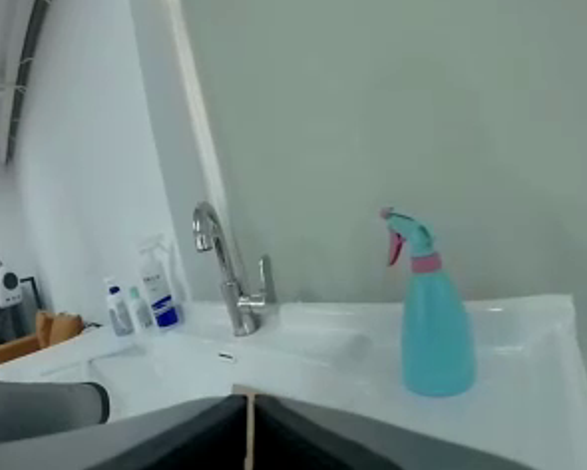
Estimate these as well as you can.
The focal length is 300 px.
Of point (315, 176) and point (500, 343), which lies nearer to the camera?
Point (500, 343)

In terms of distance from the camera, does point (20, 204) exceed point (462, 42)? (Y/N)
Y

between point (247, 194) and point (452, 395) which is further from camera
Point (247, 194)

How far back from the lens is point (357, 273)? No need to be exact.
About 684 mm

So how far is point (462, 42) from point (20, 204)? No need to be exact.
About 4267 mm

